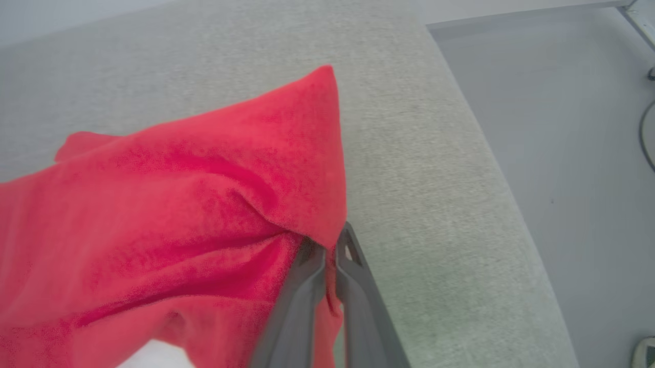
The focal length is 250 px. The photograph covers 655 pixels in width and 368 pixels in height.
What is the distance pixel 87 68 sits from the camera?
222mm

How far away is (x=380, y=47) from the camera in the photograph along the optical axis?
233mm

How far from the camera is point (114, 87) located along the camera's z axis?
210 millimetres

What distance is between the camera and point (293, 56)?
22.7 cm

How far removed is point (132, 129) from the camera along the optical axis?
191 millimetres

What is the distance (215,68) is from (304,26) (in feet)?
0.319

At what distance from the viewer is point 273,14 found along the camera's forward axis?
0.256 meters

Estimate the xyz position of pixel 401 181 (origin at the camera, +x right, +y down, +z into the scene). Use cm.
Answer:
(5.5, -0.1, 18.4)

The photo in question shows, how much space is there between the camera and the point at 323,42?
238 millimetres

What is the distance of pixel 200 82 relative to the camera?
0.212 metres

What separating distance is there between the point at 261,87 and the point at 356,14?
13.5cm

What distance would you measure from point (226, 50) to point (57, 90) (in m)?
0.153

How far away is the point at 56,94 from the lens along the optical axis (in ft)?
0.683

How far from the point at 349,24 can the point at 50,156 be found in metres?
0.281

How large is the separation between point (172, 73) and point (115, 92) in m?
0.049

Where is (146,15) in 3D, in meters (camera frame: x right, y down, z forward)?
(-0.192, -0.178, 0.259)

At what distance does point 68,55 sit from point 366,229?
32.7cm

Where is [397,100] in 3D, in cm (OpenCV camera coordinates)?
(5.8, -6.7, 20.6)
